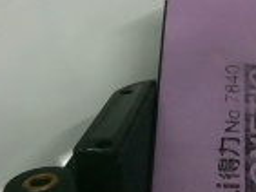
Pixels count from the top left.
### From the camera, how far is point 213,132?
84 mm

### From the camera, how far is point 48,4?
149 mm

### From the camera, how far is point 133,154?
75 mm

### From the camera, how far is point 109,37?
140 mm

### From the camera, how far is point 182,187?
80 mm

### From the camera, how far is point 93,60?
137 mm

